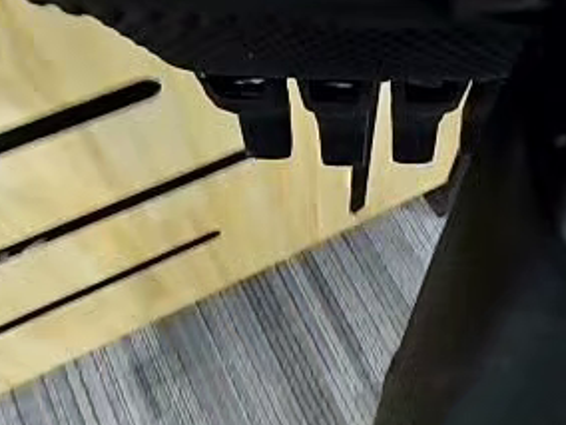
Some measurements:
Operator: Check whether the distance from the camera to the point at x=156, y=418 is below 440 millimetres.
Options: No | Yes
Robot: No
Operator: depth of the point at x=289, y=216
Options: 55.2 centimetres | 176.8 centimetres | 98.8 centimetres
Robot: 55.2 centimetres
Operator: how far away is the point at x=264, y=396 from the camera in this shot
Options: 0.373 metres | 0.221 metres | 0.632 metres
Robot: 0.632 metres
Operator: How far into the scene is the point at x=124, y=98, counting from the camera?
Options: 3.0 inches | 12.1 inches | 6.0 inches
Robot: 12.1 inches
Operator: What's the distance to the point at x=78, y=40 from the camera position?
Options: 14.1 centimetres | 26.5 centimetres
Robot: 26.5 centimetres
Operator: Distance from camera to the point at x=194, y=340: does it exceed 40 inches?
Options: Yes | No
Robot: No
